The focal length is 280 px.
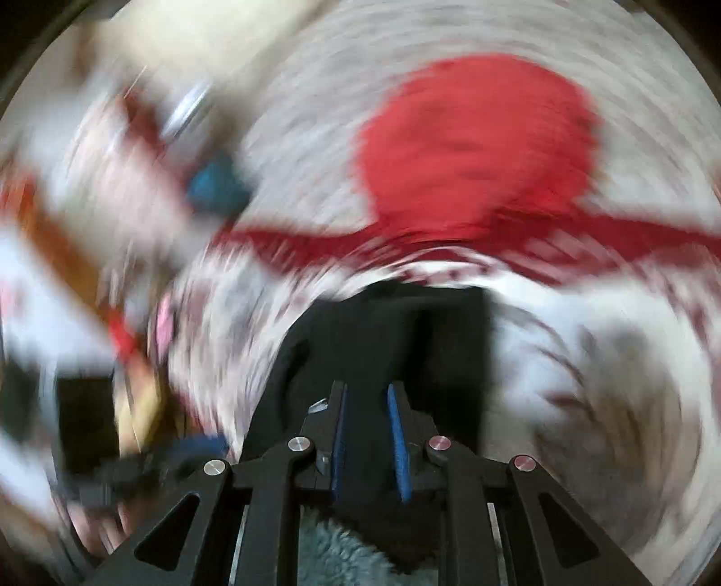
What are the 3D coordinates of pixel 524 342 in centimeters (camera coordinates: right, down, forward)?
(12.1, 1.7, 18.3)

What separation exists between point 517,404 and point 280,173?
0.836 metres

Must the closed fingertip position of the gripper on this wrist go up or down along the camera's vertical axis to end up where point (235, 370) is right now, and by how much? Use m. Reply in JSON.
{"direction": "down", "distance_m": 0.046}

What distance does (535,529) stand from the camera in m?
0.041

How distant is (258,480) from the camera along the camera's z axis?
2.46 inches

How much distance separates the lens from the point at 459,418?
15.8 centimetres

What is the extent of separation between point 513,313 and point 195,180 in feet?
3.670

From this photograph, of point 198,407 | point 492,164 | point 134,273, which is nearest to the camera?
point 492,164

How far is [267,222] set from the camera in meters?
0.655

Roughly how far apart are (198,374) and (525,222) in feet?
1.929

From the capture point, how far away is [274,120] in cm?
65.3

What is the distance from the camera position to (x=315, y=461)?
0.251ft

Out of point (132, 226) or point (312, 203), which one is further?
point (132, 226)

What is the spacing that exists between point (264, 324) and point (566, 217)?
464 millimetres

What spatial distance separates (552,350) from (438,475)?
151 mm

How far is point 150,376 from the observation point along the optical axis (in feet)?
2.431

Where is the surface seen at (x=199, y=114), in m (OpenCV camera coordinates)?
(-0.719, -0.902, 0.812)

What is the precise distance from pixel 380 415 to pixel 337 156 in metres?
0.619

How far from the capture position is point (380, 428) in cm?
16.7

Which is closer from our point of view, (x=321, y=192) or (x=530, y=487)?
(x=530, y=487)

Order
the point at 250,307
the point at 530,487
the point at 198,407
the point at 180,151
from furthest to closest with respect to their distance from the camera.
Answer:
1. the point at 180,151
2. the point at 250,307
3. the point at 198,407
4. the point at 530,487

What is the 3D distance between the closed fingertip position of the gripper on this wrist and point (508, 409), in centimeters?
10.5

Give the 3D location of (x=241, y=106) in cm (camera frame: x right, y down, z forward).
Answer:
(-53.7, -94.5, 87.1)

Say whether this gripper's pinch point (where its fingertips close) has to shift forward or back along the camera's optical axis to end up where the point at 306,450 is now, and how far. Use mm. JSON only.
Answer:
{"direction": "back", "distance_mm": 52}

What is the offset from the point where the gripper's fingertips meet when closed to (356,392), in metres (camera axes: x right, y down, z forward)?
(-0.006, 0.014, 0.058)

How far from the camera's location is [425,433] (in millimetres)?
84

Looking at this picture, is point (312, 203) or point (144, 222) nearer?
point (312, 203)
